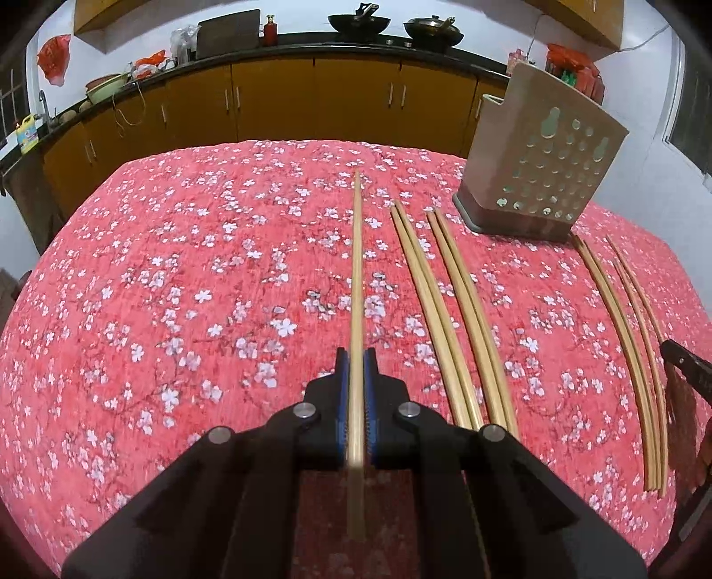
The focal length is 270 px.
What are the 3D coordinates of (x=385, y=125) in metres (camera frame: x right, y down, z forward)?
(0.141, -0.758, 1.093)

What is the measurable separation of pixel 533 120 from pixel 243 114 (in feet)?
4.19

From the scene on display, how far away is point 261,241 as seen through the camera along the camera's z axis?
0.573ft

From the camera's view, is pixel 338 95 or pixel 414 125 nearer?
pixel 338 95

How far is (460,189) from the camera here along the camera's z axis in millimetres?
216

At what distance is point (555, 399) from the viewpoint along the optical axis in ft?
0.38

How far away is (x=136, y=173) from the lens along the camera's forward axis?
0.25 m

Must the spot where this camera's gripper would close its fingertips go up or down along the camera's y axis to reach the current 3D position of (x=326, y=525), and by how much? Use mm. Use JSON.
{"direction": "down", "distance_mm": 58}

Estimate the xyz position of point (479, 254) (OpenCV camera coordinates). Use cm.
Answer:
(9.2, -2.6, 18.5)

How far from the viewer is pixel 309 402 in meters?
0.08

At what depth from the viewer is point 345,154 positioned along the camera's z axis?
267 mm

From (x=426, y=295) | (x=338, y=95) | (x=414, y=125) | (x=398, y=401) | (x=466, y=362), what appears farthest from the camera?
(x=414, y=125)

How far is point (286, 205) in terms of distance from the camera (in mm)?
202

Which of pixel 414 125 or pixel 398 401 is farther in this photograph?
pixel 414 125

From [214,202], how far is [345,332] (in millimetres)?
162

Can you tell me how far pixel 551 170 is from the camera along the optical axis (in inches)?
6.01

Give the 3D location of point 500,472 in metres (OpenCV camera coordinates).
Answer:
(0.035, 0.043, 0.048)

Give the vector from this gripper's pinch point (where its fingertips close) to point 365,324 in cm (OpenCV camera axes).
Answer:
(0.6, -1.7, 1.0)

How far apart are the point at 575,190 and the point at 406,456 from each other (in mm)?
242

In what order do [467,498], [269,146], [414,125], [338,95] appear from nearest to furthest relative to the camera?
[467,498]
[269,146]
[338,95]
[414,125]

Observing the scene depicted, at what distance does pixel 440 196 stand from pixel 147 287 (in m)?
0.24

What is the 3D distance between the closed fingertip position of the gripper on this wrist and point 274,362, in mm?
39

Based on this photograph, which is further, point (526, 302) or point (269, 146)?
point (269, 146)

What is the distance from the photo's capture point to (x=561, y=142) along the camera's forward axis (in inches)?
5.15

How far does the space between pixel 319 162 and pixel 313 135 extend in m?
1.06

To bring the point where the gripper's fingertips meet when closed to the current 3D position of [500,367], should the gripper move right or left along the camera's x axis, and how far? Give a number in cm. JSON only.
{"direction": "right", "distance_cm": 7.6}

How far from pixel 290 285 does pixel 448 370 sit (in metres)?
0.10
